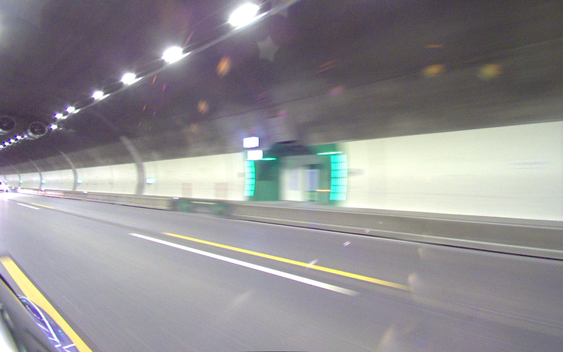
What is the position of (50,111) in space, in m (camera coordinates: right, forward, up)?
(-19.89, 25.63, 5.39)

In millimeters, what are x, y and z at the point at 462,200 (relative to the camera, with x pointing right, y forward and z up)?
(6663, 10507, -891)

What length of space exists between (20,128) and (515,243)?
4054cm

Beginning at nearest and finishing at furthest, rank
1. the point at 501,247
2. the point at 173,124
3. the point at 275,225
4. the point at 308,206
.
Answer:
the point at 501,247
the point at 275,225
the point at 308,206
the point at 173,124

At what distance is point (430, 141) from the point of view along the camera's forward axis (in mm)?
11087

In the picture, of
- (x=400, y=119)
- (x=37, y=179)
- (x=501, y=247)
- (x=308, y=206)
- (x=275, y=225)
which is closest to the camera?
(x=501, y=247)

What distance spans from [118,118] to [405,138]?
2094 cm

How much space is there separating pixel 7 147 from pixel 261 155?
169 feet

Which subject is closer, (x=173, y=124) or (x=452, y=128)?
(x=452, y=128)

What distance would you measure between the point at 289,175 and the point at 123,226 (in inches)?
370

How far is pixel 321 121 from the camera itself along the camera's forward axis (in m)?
13.5

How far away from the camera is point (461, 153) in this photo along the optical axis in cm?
1056

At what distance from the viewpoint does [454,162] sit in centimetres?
1074

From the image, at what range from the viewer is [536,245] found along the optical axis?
5.16 meters

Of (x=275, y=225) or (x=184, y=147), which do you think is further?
(x=184, y=147)

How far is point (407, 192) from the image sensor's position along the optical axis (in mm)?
11822

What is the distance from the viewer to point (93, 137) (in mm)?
28676

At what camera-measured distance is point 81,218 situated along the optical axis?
44.0ft

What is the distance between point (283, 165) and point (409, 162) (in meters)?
7.71

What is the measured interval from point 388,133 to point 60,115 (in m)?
28.1

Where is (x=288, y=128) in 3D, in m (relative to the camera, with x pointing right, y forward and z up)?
(0.60, 14.76, 2.28)

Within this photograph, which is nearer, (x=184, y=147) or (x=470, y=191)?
(x=470, y=191)

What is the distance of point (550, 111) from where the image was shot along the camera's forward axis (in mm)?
8798
